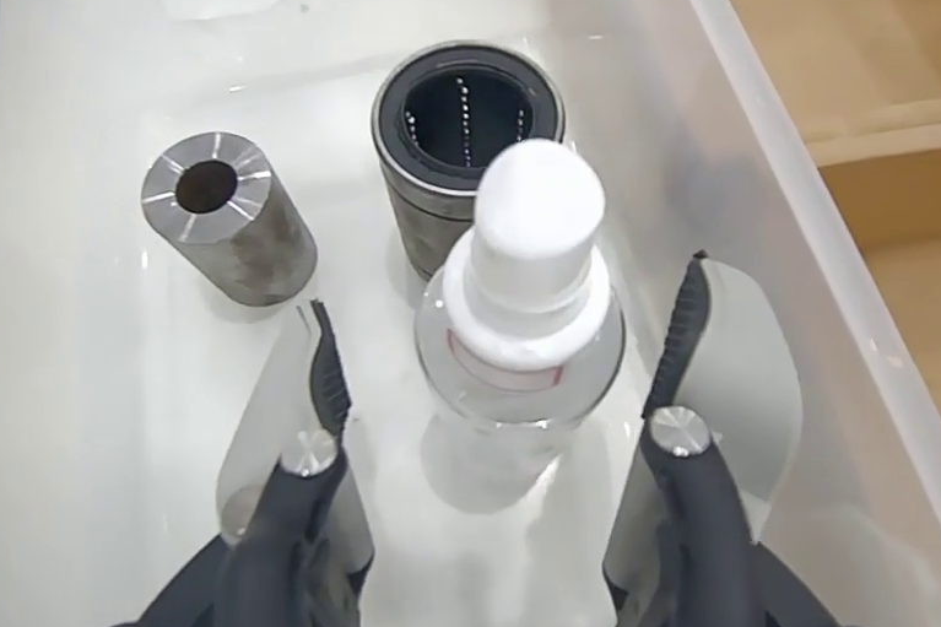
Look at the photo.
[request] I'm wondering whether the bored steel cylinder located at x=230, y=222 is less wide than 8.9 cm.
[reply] yes
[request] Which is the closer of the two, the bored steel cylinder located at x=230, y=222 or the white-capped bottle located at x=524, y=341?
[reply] white-capped bottle
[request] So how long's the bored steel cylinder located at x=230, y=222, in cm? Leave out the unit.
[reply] 5.9
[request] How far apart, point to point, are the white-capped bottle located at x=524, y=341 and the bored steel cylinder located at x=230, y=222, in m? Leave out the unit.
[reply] 0.115
